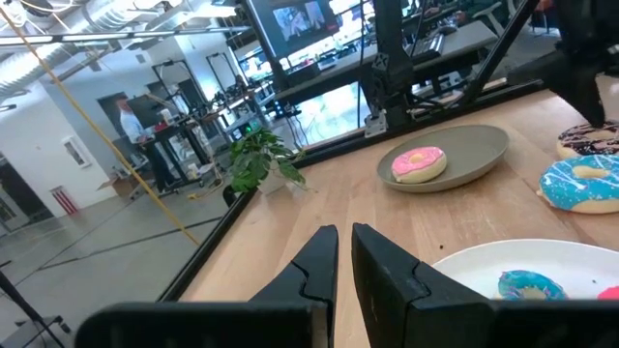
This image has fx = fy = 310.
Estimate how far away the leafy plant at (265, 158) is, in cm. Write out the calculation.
Actual size ≈ 15.4 cm
Edges: (233, 161), (300, 156)
Apparent size = √((300 - 233)² + (161 - 156)²) = 67 px
Distance from the camera = focal length × actual size / apparent size = 310 × 15.4 / 67 = 71.3 cm
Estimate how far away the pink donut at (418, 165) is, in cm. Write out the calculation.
Actual size ≈ 7.7 cm
Edges: (393, 172), (445, 157)
Apparent size = √((445 - 393)² + (172 - 157)²) = 54 px
Distance from the camera = focal length × actual size / apparent size = 310 × 7.7 / 54 = 44.2 cm
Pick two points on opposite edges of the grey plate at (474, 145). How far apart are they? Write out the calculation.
Actual size ≈ 18.8 cm
Edges: (382, 180), (507, 138)
Apparent size = √((507 - 382)² + (180 - 138)²) = 132 px
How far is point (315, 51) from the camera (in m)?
1.225
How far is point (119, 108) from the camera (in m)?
4.356
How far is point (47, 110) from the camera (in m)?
4.401
